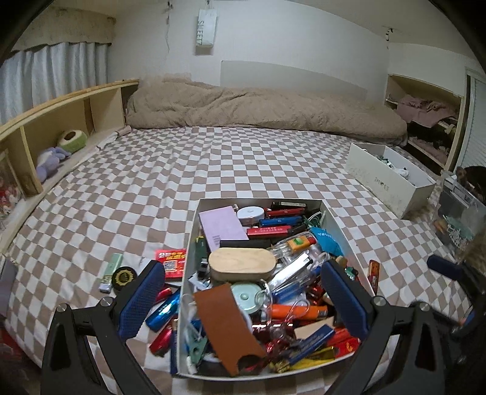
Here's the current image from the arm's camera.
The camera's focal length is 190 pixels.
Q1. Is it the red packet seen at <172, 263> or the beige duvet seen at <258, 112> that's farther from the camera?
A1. The beige duvet lies farther out.

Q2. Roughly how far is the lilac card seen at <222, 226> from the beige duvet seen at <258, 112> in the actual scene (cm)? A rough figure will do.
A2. My estimate is 86cm.

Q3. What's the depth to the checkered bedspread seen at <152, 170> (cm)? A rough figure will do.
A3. I'd estimate 55cm.

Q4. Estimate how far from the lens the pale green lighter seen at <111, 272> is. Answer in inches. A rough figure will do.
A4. Looks like 10in.

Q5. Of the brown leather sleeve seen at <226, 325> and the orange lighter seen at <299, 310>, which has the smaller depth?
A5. The brown leather sleeve is closer.

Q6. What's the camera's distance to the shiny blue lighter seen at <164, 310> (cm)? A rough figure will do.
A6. Approximately 22cm.

